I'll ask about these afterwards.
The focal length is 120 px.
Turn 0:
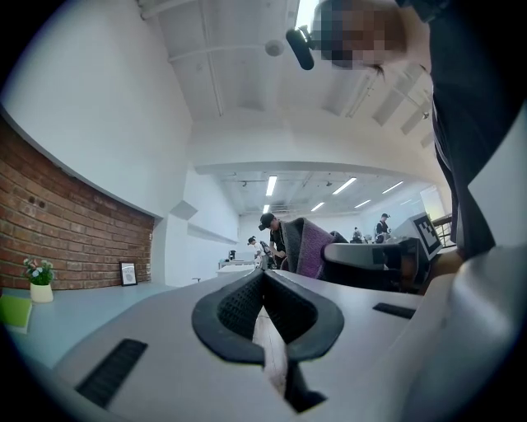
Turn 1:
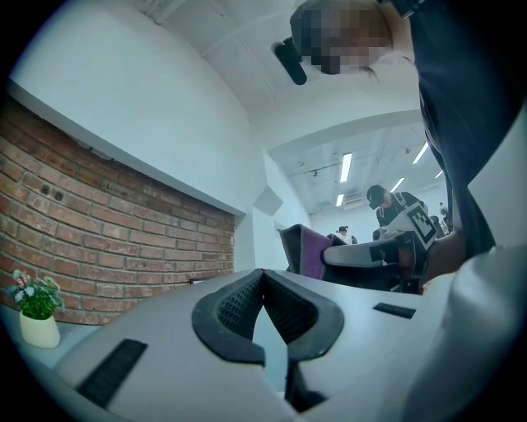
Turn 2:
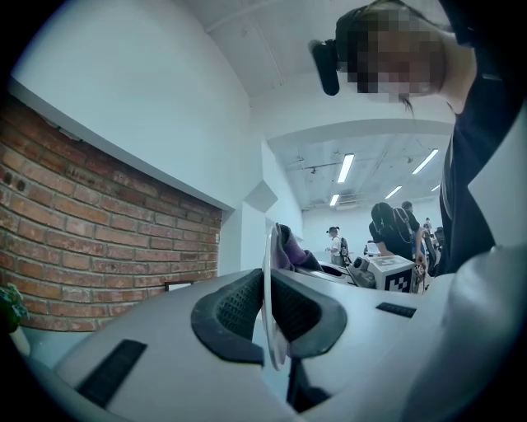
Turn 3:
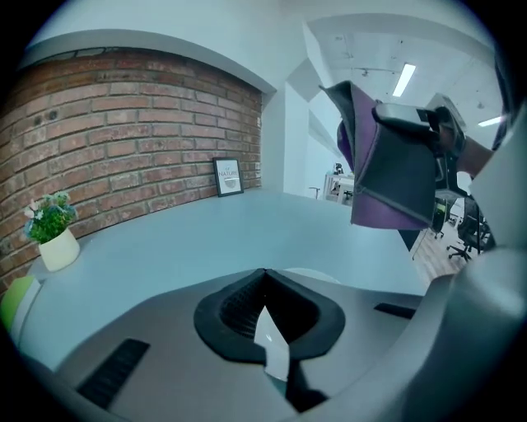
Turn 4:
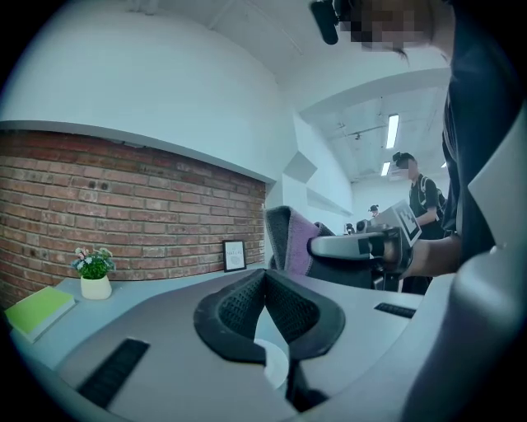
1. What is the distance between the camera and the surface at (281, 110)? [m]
1.04
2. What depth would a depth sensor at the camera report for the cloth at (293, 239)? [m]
0.15
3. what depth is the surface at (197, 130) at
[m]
0.57
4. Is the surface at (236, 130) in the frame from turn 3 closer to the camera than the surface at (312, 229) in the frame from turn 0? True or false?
False
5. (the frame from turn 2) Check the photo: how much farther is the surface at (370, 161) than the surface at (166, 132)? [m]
2.20
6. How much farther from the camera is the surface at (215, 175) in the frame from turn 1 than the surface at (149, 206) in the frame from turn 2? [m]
0.32
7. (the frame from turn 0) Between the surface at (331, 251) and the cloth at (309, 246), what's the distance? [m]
0.03
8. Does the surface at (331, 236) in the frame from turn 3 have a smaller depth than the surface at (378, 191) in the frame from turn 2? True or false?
True
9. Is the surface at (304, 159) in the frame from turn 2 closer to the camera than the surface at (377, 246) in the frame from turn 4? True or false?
False
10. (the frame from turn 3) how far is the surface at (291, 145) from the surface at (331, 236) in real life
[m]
0.70
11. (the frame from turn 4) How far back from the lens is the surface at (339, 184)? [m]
2.81
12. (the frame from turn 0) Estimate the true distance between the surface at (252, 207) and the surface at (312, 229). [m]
5.15
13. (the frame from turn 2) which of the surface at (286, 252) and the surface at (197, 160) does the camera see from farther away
surface at (197, 160)
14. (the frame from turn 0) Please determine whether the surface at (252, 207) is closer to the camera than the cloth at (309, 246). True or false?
False
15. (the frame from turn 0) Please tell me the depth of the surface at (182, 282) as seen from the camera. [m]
1.21
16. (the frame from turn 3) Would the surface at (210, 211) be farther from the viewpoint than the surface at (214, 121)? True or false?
False
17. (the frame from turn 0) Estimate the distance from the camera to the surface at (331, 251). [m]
0.14
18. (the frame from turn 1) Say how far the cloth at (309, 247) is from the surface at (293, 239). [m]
0.03
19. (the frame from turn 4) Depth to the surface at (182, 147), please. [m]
0.53
